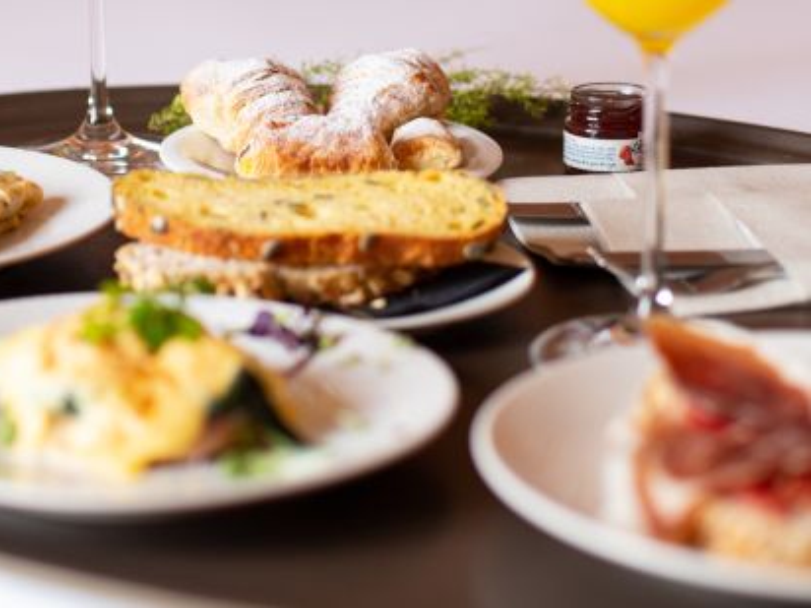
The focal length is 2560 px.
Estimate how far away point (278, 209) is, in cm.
91.9
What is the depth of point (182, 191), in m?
0.944
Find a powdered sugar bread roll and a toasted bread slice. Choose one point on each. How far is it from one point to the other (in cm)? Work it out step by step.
Powdered sugar bread roll: at (351, 119), depth ≈ 105.5 cm
Toasted bread slice: at (315, 215), depth ≈ 91.6 cm
Gap in the image plane ≈ 4.8 cm
Depth gap = 105.5 - 91.6 = 13.9 cm
Straight-line distance = √(gap in the image plane² + depth gap²) = √(4.8² + 13.9²) = 14.7 cm
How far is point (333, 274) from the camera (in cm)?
88.2
